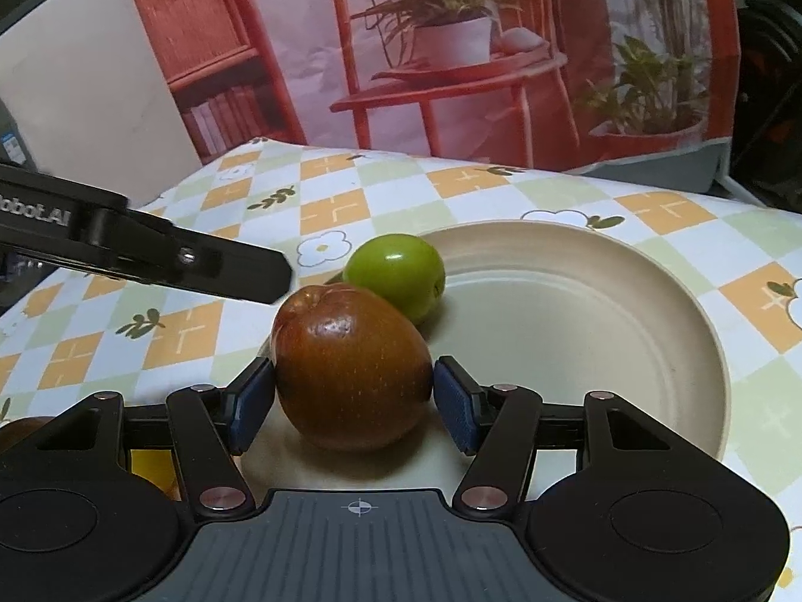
1. If one sentence says the beige plate at x=584, y=324 is not left of centre and another says the beige plate at x=584, y=324 is not right of centre, which sentence is correct, the second or the first?
the first
2. If the only one of the red-brown apple and the small green fruit at x=396, y=272 left unmoved is the one nearest the lens, is the red-brown apple left unmoved?
yes
3. Suppose someone pokes the beige plate at x=584, y=324 so it slides left in the picture; does it go away from the centre or toward the centre of the frame?
toward the centre
4. If the image is revealed gradually from the bottom up, which of the red-brown apple or the small green fruit at x=396, y=272 appears first?
the red-brown apple
